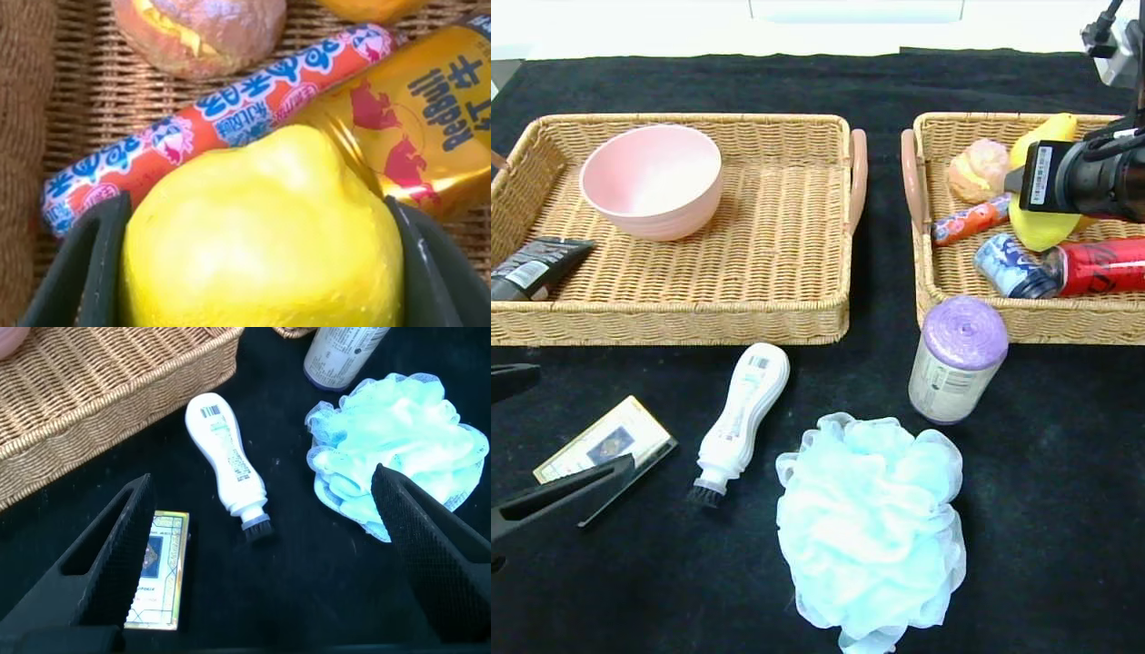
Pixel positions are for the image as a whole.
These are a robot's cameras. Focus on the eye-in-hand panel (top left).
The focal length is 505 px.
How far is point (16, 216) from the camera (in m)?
0.213
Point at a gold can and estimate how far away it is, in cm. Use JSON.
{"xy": [468, 110], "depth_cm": 16.2}
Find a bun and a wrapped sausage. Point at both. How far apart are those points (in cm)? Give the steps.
Bun: at (200, 11), depth ≈ 20.0 cm
Wrapped sausage: at (220, 118), depth ≈ 20.5 cm
Gap across the image ≈ 4.2 cm
Depth gap = 20.5 − 20.0 = 0.5 cm
Total distance = √(gap across the image² + depth gap²) = √(4.2² + 0.5²) = 4.2 cm
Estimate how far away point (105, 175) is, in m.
0.209
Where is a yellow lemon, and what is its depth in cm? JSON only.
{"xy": [257, 304], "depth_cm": 9.5}
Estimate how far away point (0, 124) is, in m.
0.200
